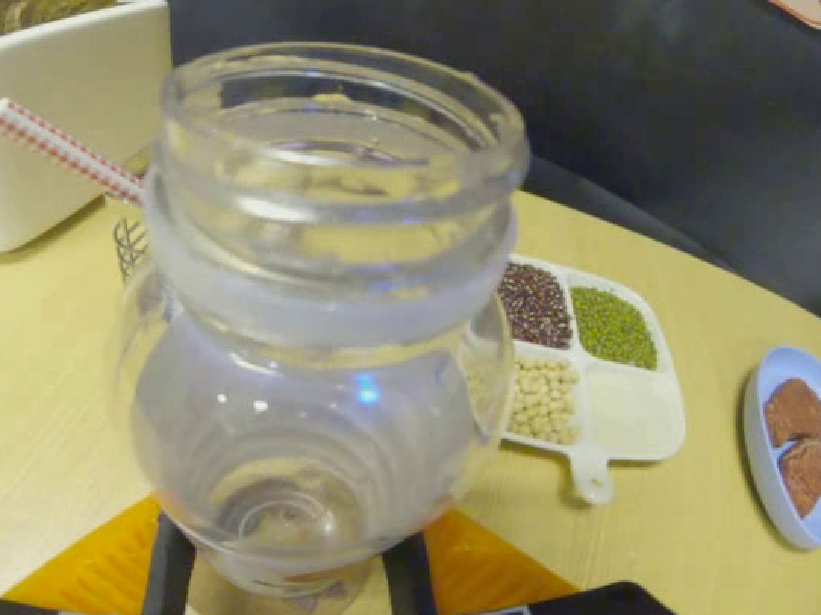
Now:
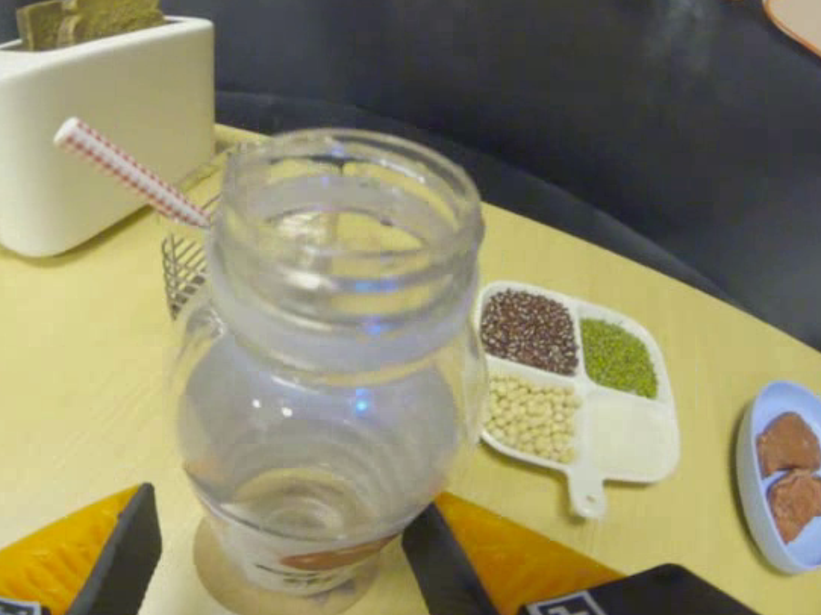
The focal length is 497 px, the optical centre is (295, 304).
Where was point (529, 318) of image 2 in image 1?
[516, 289]
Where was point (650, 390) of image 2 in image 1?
[649, 360]
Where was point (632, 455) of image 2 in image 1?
[636, 431]
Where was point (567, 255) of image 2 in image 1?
[552, 223]
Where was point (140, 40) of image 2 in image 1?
[88, 21]
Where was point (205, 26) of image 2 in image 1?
[158, 5]
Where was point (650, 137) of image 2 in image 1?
[629, 101]
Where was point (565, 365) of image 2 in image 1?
[558, 338]
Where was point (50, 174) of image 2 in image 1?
[1, 168]
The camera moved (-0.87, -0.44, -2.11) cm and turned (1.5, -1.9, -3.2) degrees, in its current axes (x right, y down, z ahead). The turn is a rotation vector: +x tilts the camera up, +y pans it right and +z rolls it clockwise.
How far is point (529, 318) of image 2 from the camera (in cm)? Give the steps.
Match in image 1: (516, 289)
Lens distortion: too large to triangulate
Depth by eye ≈ 29.9 cm
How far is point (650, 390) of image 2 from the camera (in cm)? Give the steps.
Match in image 1: (649, 360)
Lens distortion: too large to triangulate
Depth by eye ≈ 25.4 cm
